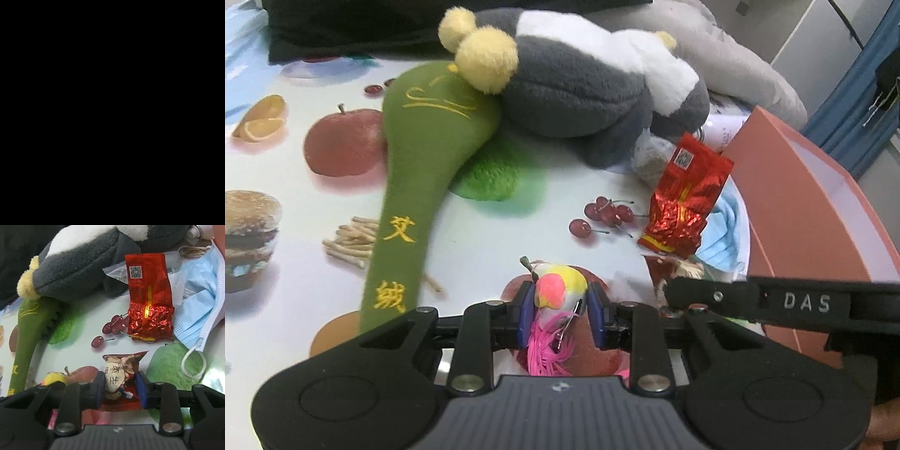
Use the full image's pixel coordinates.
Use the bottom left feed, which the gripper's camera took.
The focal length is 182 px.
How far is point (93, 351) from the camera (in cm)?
24.4
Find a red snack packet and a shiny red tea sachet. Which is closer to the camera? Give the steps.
Red snack packet: at (120, 374), depth ~ 13.7 cm
Shiny red tea sachet: at (148, 303), depth ~ 20.5 cm
Comparison: 13.7 < 20.5
Closer: red snack packet
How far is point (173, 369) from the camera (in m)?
0.184
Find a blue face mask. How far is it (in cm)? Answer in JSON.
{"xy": [204, 298], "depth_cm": 18.8}
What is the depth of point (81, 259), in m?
0.232
